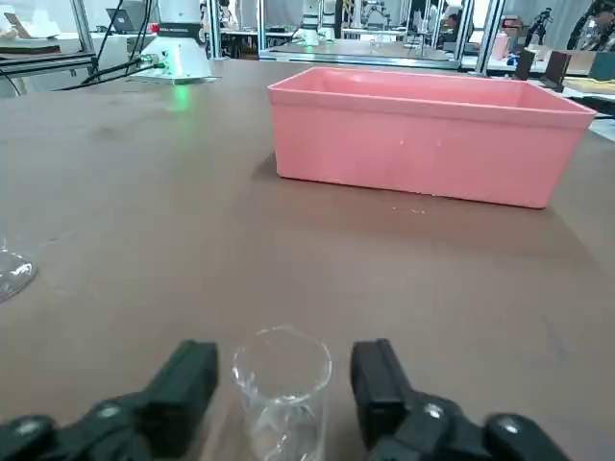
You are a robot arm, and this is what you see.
(1) Which of these is closer to the viewer: the waste liquid container seen at x=423, y=144 or the tabletop seen at x=155, y=241?
Solution: The tabletop.
(2) Need to know the nearer one: pixel x=302, y=267 or pixel x=490, y=210.
Solution: Pixel x=302, y=267.
(3) Please report the distance between the lens and pixel x=538, y=322. Report lengths in inches.
Solution: 9.4 inches.
(4) Pixel x=437, y=135 is how far from the camera? Report lengths in inches.
Solution: 14.7 inches.
(5) I'd like the distance from the camera to pixel x=420, y=306. Report lengths in inches.
Solution: 9.8 inches.
(6) From where the camera is, is pixel x=40, y=210 the more distant one compared to pixel x=55, y=75?
Solution: No.
